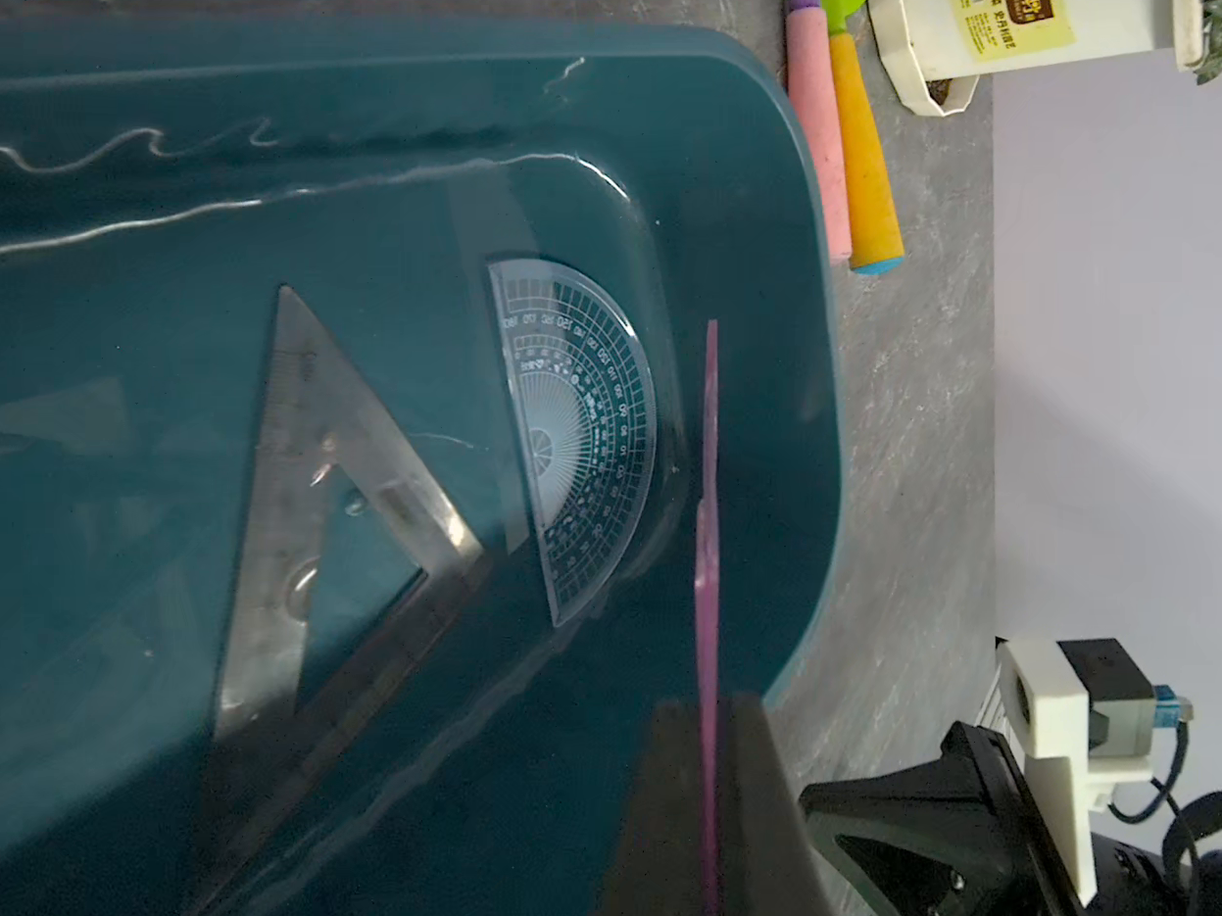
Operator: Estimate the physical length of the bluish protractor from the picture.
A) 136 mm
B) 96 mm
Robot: B)
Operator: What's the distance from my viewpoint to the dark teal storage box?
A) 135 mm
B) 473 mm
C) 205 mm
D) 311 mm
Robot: C)
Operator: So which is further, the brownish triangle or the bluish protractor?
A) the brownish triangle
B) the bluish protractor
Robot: B)
